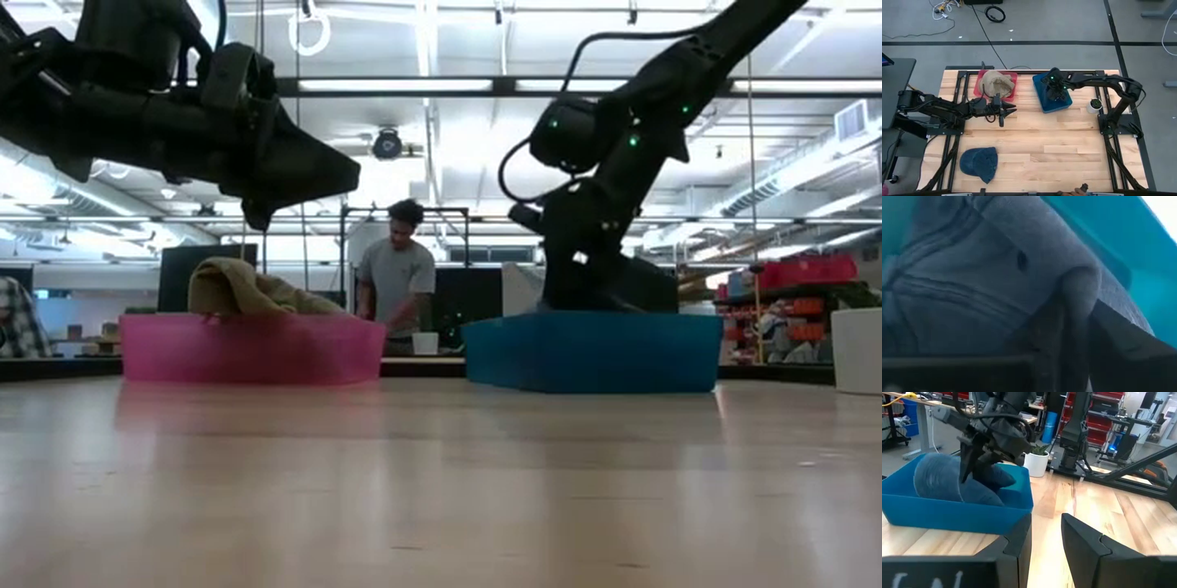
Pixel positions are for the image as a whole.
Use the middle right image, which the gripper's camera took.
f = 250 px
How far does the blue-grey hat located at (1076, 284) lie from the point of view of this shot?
Maybe 9.0 cm.

